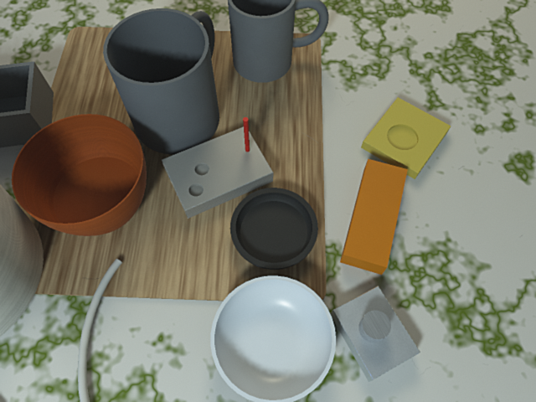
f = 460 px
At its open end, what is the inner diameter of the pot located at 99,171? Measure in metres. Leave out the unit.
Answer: 0.105
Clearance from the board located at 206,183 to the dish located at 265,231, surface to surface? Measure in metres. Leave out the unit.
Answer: 0.009
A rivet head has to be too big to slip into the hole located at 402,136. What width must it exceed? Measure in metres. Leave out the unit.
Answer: 0.031
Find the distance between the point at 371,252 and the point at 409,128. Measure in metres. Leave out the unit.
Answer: 0.149
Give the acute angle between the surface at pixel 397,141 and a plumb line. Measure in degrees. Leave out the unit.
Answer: 89
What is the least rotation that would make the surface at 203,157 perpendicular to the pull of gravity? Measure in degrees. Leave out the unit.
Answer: 0
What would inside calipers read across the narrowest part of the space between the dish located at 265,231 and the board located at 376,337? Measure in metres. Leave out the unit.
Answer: 0.049
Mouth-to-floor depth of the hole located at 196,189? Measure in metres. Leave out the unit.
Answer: 0.005
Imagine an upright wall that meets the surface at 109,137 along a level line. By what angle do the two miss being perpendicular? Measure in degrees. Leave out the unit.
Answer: 76
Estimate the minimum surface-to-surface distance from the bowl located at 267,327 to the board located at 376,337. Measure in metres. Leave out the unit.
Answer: 0.010
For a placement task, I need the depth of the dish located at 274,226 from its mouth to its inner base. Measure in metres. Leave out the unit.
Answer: 0.010
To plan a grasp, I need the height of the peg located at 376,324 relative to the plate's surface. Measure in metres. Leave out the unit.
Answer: 0.015
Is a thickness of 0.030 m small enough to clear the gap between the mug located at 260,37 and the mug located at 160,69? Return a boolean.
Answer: False
